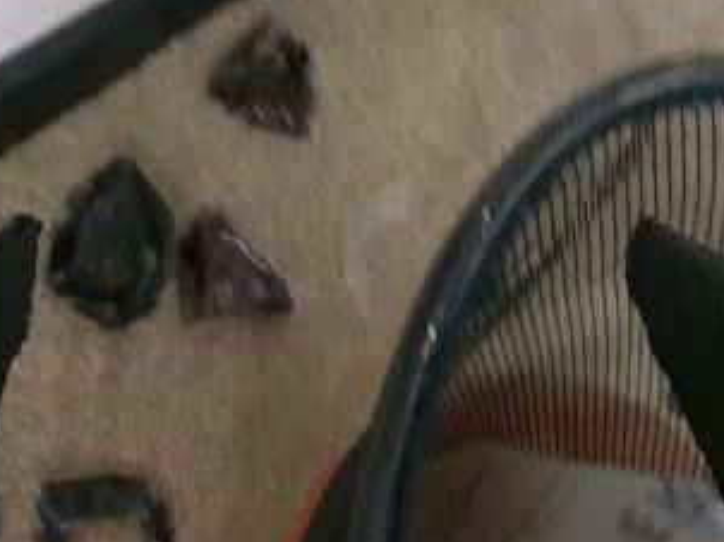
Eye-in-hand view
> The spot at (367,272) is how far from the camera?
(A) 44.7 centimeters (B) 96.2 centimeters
A
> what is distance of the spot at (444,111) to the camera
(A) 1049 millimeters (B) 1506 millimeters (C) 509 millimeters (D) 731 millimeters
C
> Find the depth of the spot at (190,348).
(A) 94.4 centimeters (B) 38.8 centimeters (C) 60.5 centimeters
B
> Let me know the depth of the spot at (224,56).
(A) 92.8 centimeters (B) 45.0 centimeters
B
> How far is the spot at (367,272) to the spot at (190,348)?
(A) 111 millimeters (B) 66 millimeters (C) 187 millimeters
A
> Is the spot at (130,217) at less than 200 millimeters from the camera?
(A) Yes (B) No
B
